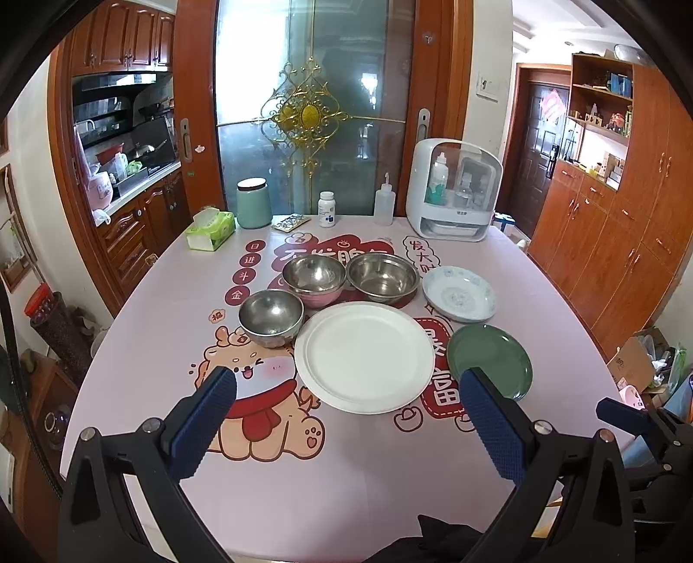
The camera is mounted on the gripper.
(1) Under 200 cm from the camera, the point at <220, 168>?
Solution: Yes.
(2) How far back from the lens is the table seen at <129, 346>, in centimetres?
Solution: Close to 40.2 cm.
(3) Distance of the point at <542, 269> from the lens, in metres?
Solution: 1.898 m from the camera.
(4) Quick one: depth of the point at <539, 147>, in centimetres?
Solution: Its depth is about 209.5 cm.
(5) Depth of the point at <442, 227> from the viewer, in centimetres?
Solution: I'd say 72.9 cm.
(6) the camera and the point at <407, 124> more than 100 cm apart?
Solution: No.
